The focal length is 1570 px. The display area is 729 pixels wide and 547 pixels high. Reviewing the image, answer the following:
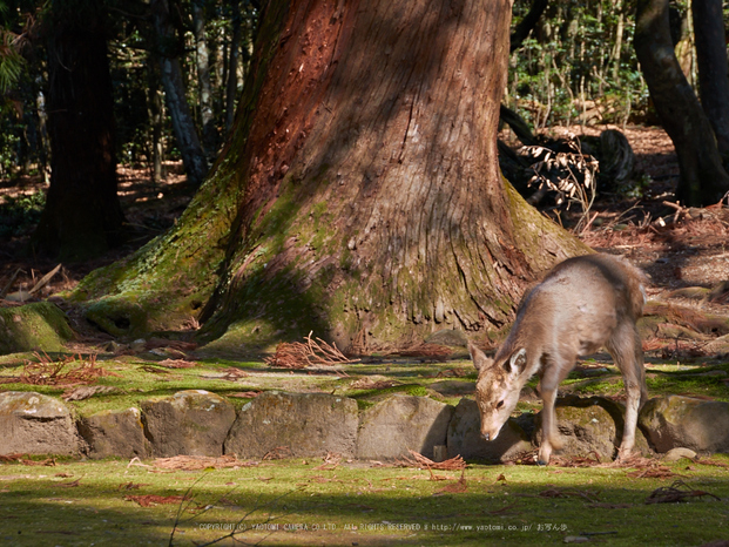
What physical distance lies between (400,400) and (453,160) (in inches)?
284

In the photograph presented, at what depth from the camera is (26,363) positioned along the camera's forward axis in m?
11.6

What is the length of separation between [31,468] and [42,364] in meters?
2.50

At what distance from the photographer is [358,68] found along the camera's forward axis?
56.0 feet

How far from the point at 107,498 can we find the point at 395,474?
2118mm

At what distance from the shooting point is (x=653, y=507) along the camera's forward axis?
6.80m

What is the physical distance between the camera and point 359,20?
1710 cm

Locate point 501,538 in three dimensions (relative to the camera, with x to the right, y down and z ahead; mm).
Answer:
(507, 978, 5795)

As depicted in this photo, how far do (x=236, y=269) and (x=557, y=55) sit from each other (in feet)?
172

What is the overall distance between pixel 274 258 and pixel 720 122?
2214cm

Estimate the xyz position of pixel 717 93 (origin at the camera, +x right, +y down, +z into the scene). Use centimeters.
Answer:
(814, -415, 3606)

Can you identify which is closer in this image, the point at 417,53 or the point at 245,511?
the point at 245,511

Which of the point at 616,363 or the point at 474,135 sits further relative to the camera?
the point at 474,135

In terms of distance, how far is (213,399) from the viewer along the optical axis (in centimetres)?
985

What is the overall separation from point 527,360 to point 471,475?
1.18 m

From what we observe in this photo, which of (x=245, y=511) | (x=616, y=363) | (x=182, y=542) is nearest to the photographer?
(x=182, y=542)

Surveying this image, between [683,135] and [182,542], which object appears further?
[683,135]

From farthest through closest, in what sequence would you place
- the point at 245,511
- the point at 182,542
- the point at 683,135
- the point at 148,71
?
the point at 148,71
the point at 683,135
the point at 245,511
the point at 182,542

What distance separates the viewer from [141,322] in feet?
57.1

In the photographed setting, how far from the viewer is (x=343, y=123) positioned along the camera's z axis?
666 inches

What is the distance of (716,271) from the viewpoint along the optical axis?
72.9ft

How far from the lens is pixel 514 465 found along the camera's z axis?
371 inches

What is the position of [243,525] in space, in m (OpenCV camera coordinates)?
(-0.47, 0.98, 6.09)
